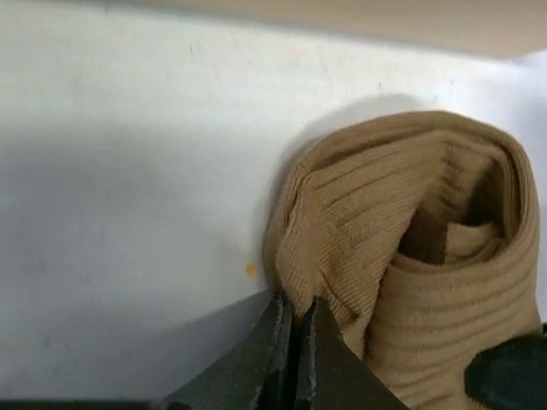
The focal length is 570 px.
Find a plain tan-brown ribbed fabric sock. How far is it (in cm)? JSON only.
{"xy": [406, 217], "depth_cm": 16.6}
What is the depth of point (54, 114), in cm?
11.1
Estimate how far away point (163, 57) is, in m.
0.128
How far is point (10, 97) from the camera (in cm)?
10.5
